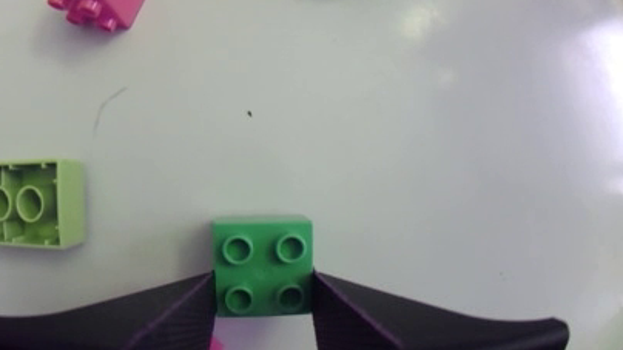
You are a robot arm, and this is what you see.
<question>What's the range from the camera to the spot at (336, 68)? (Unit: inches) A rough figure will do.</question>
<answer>Approximately 5 in</answer>
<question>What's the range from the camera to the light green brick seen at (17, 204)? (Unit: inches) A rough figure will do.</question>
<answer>Approximately 4 in</answer>
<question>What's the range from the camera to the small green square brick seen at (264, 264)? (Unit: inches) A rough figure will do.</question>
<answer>Approximately 4 in</answer>
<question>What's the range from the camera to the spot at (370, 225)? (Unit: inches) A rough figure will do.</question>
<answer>Approximately 5 in</answer>
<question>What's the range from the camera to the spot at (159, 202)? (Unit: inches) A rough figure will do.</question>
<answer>Approximately 5 in</answer>
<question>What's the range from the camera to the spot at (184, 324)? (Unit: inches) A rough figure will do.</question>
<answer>Approximately 3 in</answer>
